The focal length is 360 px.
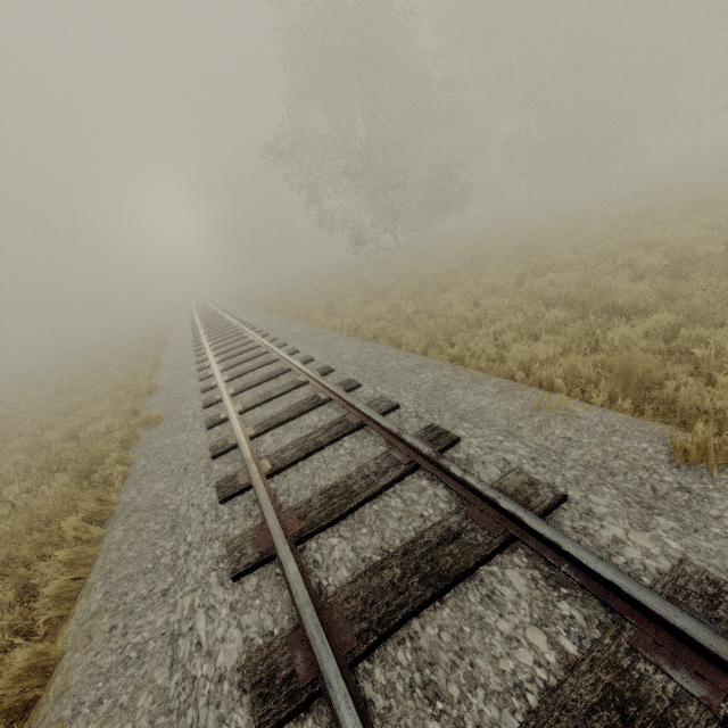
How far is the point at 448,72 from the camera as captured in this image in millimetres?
31781

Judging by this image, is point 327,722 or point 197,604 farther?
point 197,604

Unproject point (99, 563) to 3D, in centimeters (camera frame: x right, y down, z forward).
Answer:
(-303, 229, 417)

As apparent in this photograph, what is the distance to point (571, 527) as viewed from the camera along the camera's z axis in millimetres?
2588

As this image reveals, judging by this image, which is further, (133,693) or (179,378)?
(179,378)

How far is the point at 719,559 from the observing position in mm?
2125

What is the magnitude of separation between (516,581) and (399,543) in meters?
0.90

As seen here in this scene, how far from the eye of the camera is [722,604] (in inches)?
73.9

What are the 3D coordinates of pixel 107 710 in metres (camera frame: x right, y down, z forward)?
(-1.79, 2.42, 2.54)

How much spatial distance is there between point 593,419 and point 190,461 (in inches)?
212

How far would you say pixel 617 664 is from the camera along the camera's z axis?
70.2 inches

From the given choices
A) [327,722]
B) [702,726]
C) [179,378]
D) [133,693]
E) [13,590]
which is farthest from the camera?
[179,378]

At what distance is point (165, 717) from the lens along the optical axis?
7.82 ft

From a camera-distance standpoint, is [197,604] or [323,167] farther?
[323,167]

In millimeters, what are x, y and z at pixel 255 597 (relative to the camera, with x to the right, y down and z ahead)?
(-850, 1830, 2850)

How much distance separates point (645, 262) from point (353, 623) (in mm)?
9331

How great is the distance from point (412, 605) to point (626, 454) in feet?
7.66

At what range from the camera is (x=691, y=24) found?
25.0 m

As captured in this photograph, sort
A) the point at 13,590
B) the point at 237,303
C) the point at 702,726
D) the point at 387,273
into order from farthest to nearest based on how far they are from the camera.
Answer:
1. the point at 237,303
2. the point at 387,273
3. the point at 13,590
4. the point at 702,726

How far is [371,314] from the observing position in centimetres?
1205

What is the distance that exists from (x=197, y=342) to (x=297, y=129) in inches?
798

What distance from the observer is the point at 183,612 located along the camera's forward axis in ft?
9.96
